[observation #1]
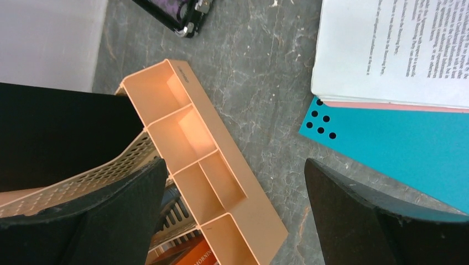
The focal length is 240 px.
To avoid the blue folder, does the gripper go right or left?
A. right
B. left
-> B
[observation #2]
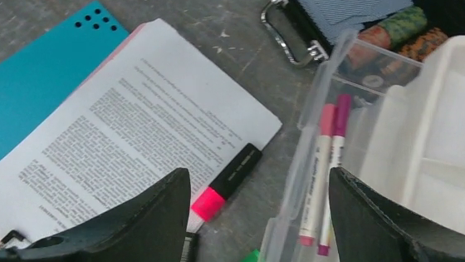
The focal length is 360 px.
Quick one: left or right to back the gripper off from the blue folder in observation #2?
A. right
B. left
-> A
